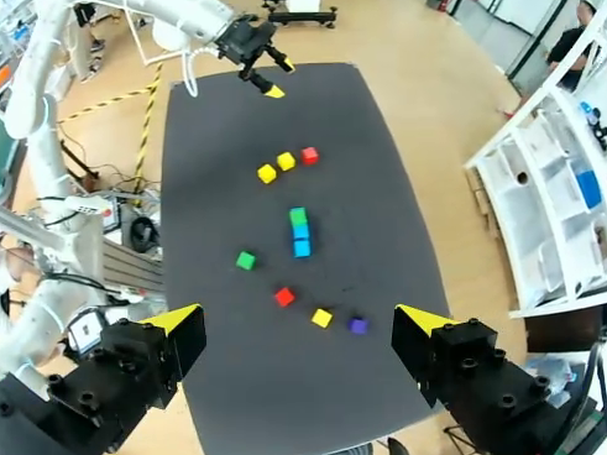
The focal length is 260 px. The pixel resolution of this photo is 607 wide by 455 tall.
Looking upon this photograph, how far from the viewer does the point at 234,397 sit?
0.495 m

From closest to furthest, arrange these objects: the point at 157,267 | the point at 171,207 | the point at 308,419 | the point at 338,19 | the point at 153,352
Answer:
the point at 153,352, the point at 308,419, the point at 171,207, the point at 157,267, the point at 338,19

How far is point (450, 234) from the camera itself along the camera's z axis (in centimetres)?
144.0

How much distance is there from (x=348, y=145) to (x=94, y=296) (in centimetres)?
85.4

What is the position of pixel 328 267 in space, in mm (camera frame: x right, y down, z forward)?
(57, 94, 603)

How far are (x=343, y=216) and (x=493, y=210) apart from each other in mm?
1425

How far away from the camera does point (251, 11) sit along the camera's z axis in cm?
199.8

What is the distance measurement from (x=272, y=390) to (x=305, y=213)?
16.98 inches

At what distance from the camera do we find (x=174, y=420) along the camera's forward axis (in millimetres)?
1022

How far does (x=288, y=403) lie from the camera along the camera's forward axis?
498 mm

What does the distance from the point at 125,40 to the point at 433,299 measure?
12.056ft

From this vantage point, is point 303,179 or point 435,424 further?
point 435,424

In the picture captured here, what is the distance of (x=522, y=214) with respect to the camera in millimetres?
1303

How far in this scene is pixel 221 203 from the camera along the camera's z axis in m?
0.632

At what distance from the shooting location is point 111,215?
102.0 centimetres

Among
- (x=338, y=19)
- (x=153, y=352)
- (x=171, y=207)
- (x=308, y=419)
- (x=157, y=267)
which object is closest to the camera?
(x=153, y=352)

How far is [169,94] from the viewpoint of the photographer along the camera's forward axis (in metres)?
0.733

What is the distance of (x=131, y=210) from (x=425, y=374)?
4.358 ft

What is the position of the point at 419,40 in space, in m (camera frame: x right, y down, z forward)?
(1.229, -1.979, 2.041)

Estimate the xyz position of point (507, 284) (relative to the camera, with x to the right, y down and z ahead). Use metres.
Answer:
(1.377, 0.407, 1.345)

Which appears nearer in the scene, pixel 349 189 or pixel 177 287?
pixel 177 287

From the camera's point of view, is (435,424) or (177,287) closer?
(177,287)

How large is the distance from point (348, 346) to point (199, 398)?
0.376 meters
